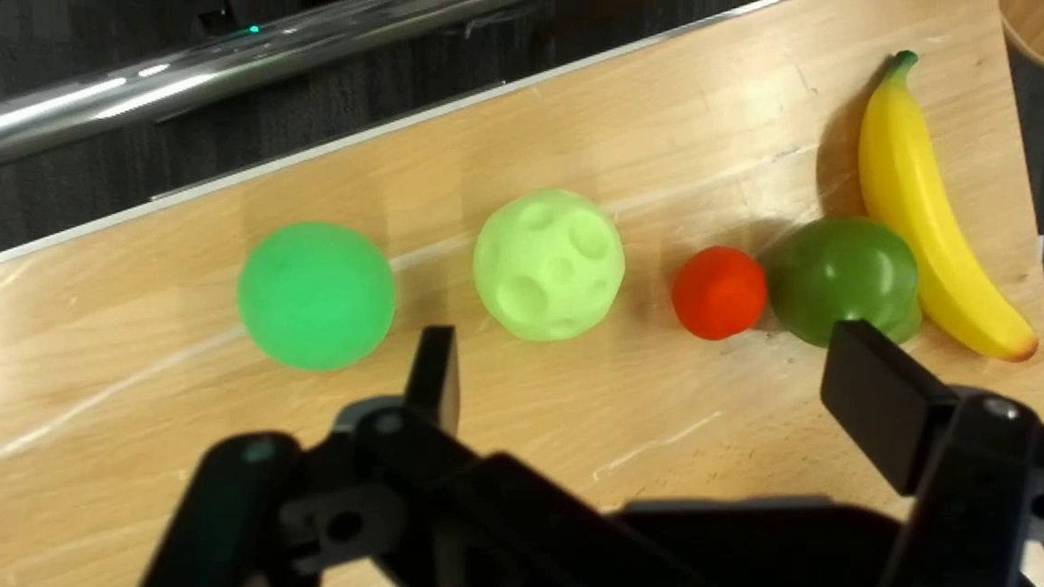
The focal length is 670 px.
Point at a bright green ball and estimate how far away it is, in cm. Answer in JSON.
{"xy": [317, 296], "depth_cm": 24.4}
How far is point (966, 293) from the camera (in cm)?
33.9
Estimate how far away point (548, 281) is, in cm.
25.8
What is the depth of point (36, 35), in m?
0.975
